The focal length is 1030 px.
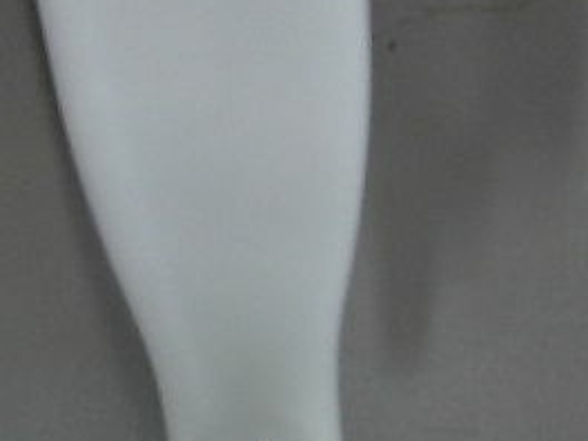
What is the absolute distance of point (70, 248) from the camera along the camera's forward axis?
0.607 ft

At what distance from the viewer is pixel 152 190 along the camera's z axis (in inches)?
6.59

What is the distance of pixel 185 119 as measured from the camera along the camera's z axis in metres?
0.16

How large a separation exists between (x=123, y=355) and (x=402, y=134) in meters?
0.07

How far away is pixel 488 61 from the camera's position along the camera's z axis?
0.593ft

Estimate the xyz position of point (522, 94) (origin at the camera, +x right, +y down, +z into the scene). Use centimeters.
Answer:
(3.9, -2.2, 18.4)

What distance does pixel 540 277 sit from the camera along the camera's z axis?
19.9 cm

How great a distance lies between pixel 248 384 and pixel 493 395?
52 mm

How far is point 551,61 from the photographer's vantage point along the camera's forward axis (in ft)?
0.60

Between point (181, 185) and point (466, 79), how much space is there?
0.173 feet

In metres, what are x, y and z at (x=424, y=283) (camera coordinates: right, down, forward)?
(0.024, 0.012, 0.197)

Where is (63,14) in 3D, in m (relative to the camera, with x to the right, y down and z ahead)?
(-0.036, -0.032, 0.158)

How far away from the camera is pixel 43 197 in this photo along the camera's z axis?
180mm

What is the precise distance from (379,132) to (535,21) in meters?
0.03

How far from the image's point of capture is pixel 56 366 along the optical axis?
19.5 centimetres

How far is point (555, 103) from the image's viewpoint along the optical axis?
0.18 metres
